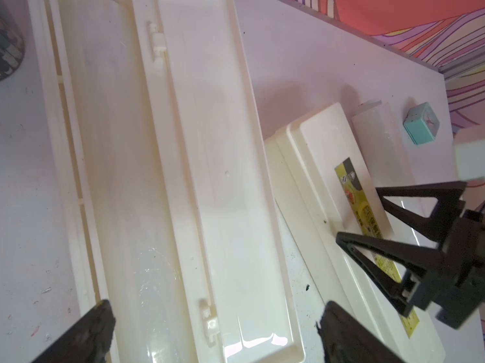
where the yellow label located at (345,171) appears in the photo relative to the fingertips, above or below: above
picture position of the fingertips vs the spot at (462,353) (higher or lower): higher
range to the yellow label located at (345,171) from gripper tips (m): 0.223
